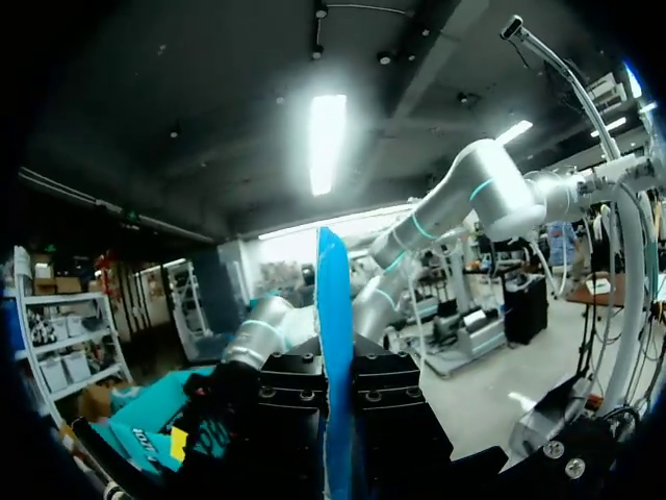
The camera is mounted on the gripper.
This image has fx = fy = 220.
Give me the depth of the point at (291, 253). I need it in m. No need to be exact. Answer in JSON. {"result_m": 4.9}
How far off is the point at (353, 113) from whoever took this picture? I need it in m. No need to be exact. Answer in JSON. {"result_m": 2.3}
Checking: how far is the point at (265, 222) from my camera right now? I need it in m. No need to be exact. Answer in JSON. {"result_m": 4.7}
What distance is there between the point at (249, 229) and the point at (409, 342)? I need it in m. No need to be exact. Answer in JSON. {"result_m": 4.0}
